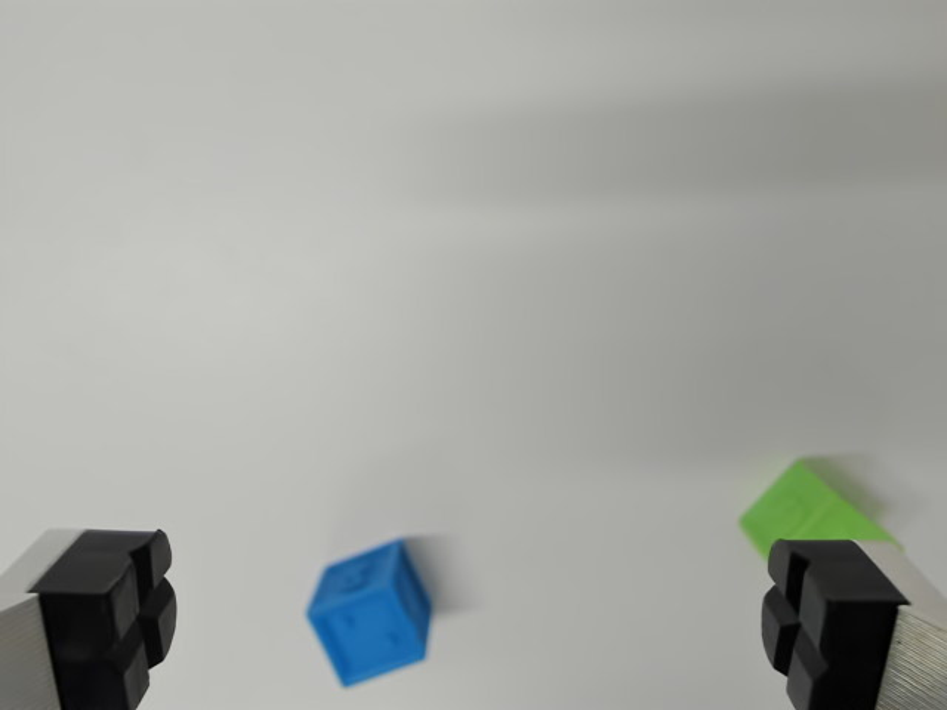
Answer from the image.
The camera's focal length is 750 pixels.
Prompt: To grasp the blue cube @ (370, 611), what opening width is needed? Report lengths in cm. Number only.
Response: 7.0

Prompt: Give me the direct distance from the green cube @ (805, 511) to the blue cube @ (370, 611). Report lengths in cm. Number only.
Response: 24.9

Prompt: Estimate the camera's range to the blue cube @ (370, 611). Report lengths in cm. Number only.
Response: 43.3

